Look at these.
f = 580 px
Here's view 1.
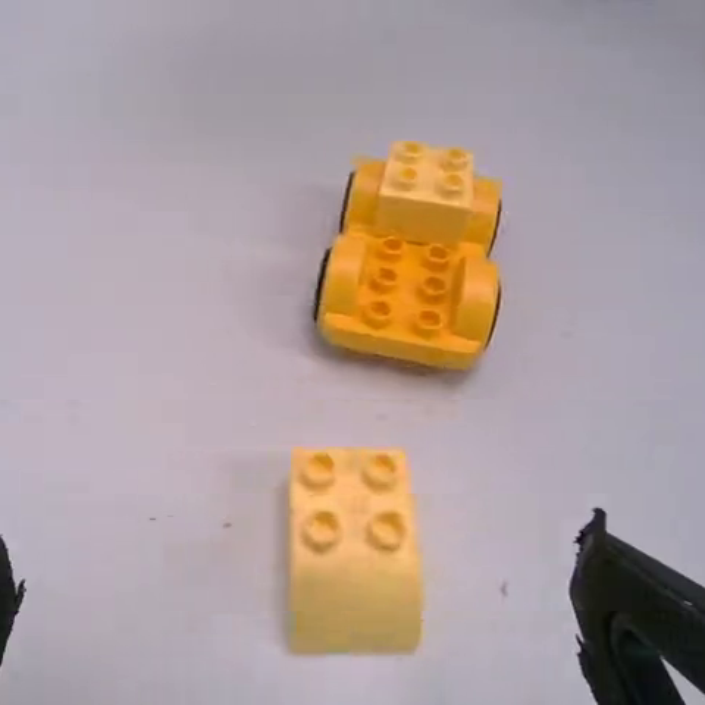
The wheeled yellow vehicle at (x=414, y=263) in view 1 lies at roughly 8.0 inches from the camera.
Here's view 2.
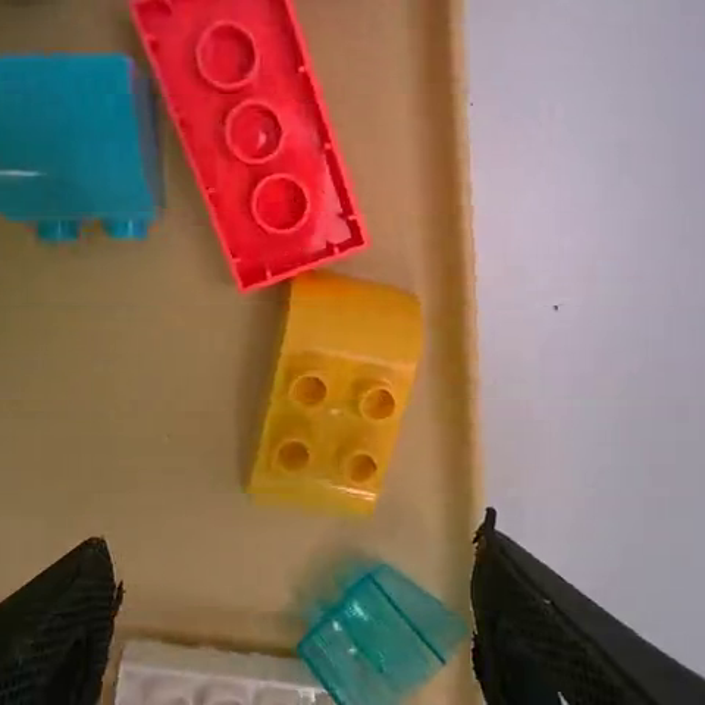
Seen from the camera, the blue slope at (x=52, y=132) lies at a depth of 4.1 inches.
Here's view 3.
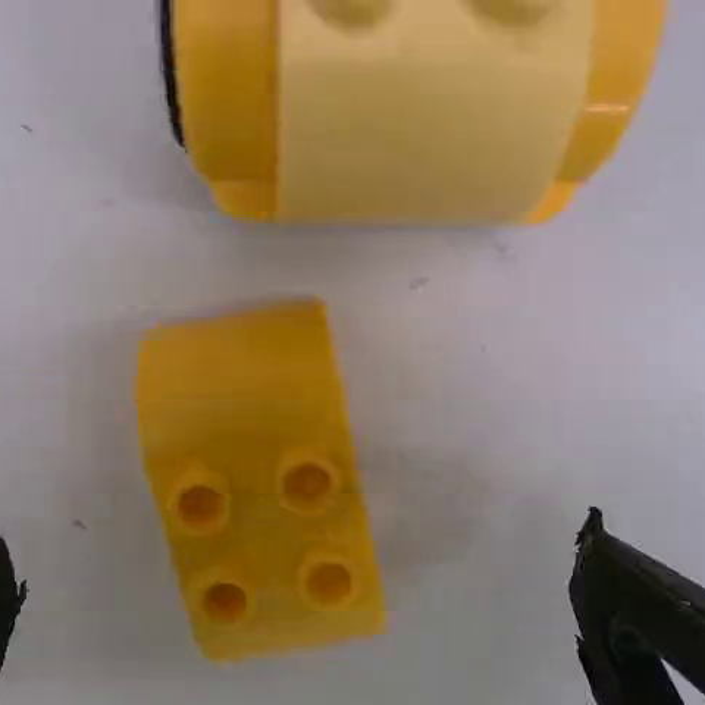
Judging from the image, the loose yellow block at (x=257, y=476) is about 2.3 inches long.
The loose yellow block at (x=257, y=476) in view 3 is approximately 1.2 inches in width.
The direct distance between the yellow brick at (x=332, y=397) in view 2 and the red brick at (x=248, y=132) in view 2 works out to 2.4 inches.
